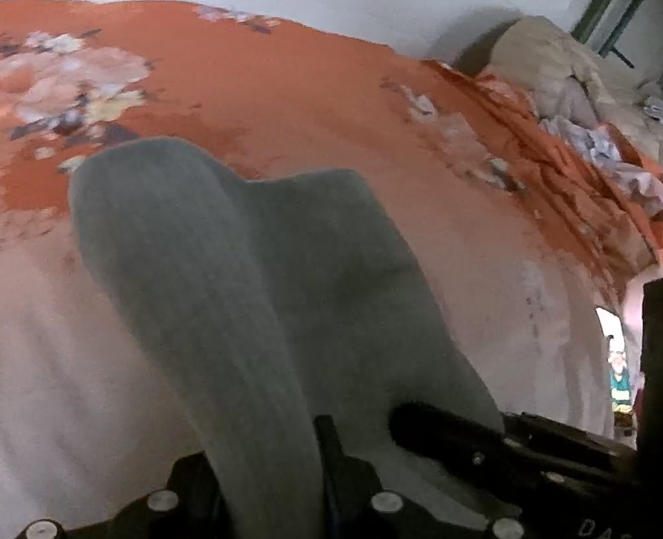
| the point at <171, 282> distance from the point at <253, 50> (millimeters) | 506 |
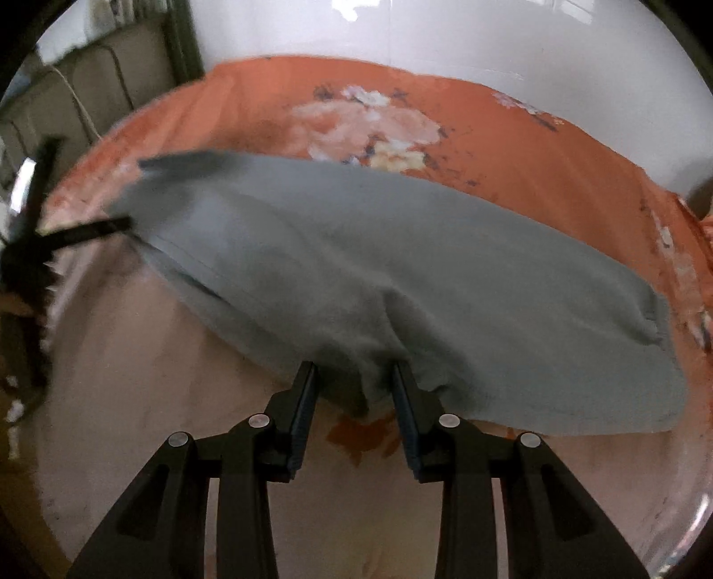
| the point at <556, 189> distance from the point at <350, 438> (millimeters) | 332 |
